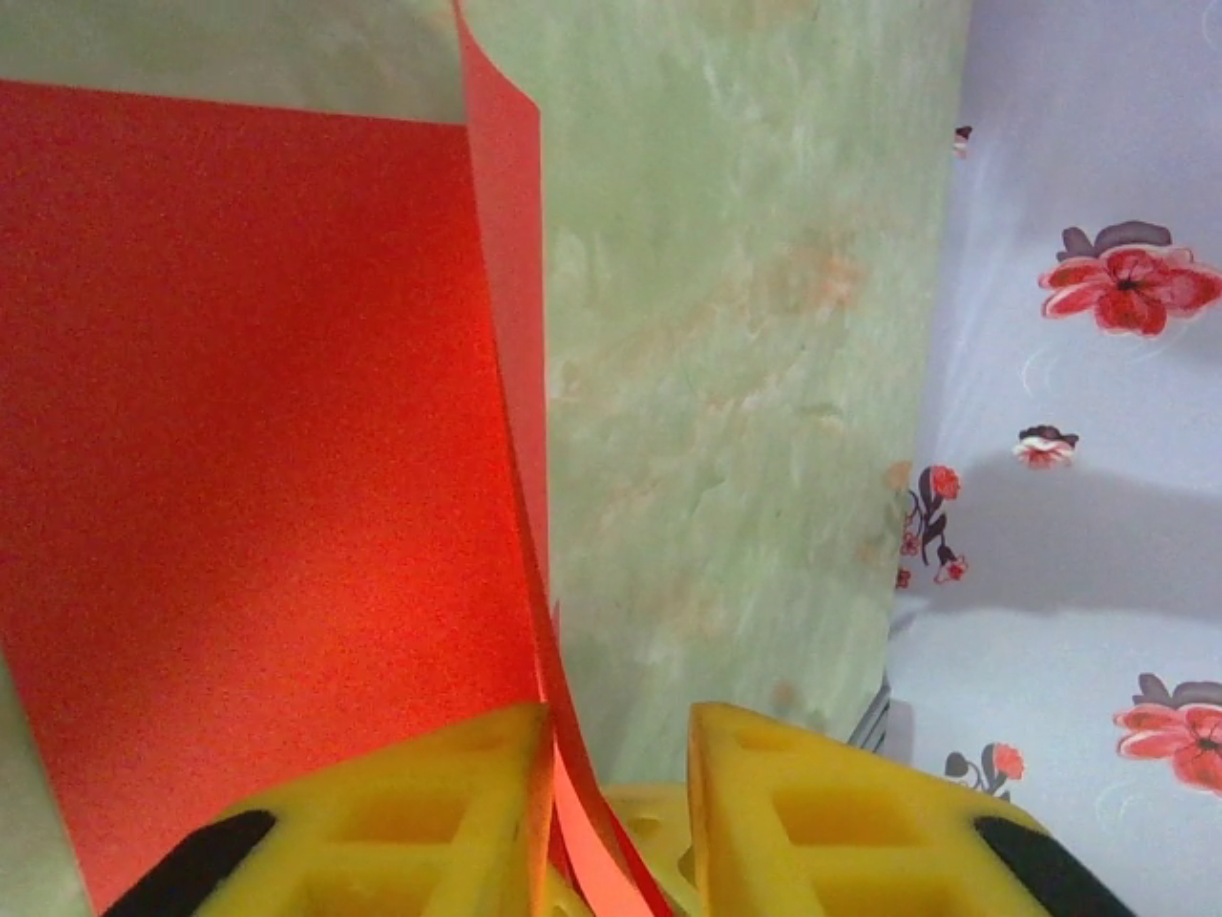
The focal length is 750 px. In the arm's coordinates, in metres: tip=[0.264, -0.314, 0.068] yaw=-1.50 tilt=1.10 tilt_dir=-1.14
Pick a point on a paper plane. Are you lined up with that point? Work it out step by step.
Paper plane: pixel (247, 478)
Where the gripper would land if lowered straight down: (341, 611)
Error right in the picture ≈ -0.014 m
Error up in the picture ≈ 0.024 m
Picture right, in the arm's axes = (cos(yaw), sin(yaw)) = (cos(-1.50), sin(-1.50)) = (0.071, -0.997)
Picture up, in the arm's axes = (-sin(yaw), cos(yaw)) = (0.997, 0.071)
Move = error right * picture right + error up * picture up = -0.014 * (0.071, -0.997) + 0.024 * (0.997, 0.071) = (0.023, 0.016) m
Goal = tip + move = (0.264, -0.314) + (0.023, 0.016) = (0.287, -0.298) m
Length of the move = sqrt(0.023^2 + 0.016^2) = 0.028 m
Lined up (within 0.02 m)? 0.028 >= 0.02, so no
